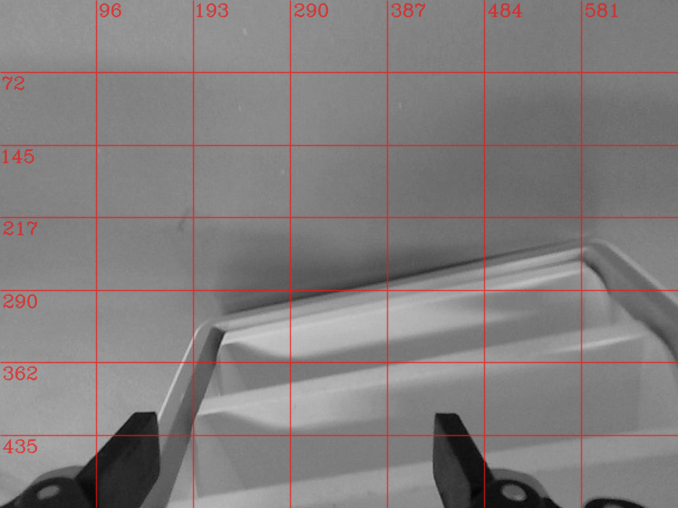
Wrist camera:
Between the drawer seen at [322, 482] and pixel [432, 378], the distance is three inches.
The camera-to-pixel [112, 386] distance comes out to fifteen inches.
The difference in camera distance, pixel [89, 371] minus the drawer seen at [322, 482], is seven inches.
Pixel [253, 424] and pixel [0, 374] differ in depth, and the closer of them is pixel [253, 424].
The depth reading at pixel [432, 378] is ten inches.
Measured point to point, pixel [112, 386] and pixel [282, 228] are eight inches apart.
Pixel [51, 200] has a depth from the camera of twelve inches.
